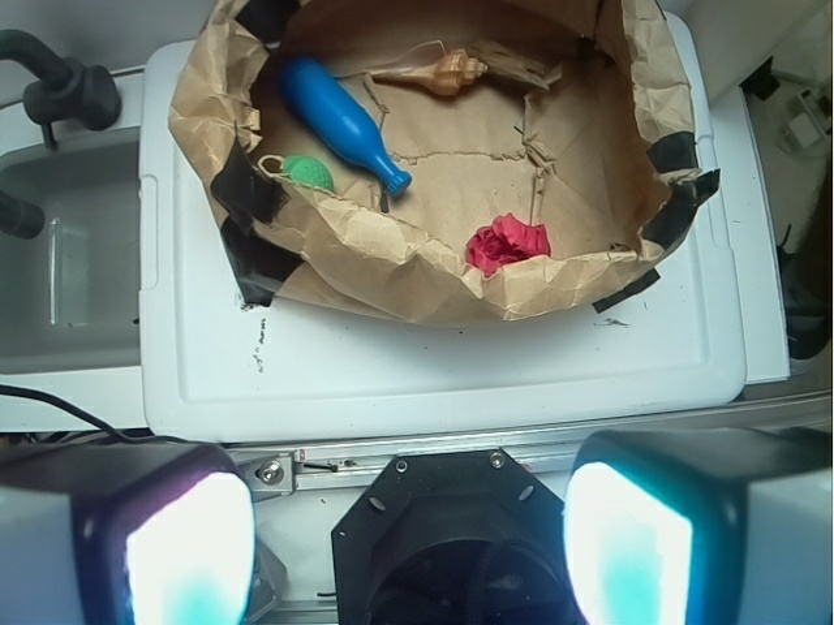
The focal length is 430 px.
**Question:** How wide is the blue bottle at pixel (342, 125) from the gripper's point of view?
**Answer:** 0.035 m

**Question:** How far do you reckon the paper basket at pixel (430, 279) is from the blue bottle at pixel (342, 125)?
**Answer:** 0.149 m

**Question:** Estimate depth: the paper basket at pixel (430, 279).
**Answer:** 0.184 m

